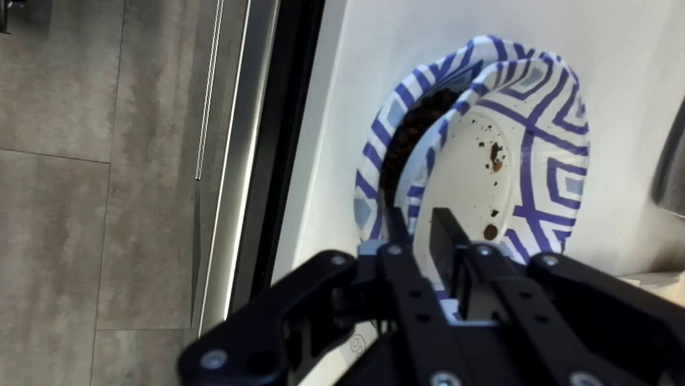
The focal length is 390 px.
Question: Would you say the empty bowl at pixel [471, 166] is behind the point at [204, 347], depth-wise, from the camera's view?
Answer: Yep.

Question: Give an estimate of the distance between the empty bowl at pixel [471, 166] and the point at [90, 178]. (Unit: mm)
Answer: 1021 millimeters.

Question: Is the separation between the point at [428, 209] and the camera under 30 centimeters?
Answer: Yep.

